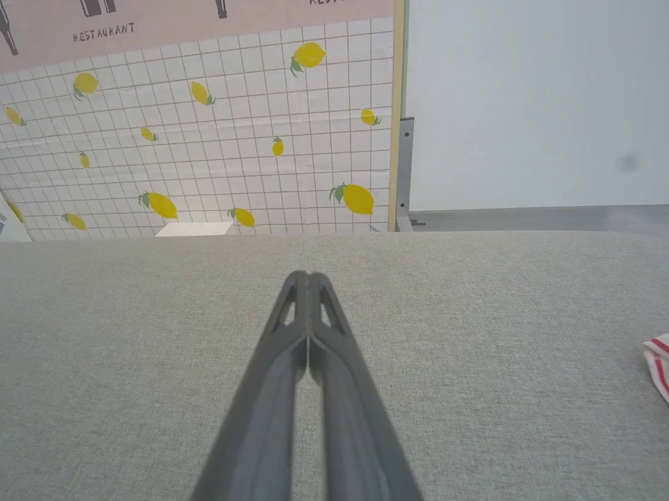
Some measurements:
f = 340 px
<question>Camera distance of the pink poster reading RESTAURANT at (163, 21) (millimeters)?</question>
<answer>753 millimeters</answer>
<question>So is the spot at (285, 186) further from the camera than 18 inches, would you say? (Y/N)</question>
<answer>Y</answer>
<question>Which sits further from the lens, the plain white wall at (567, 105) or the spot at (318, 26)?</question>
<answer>The plain white wall at (567, 105)</answer>
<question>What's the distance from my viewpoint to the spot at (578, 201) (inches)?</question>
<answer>44 inches</answer>
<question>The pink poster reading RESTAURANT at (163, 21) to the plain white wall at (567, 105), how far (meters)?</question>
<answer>1.05 meters</answer>
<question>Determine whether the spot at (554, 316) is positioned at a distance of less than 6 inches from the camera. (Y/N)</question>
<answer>N</answer>
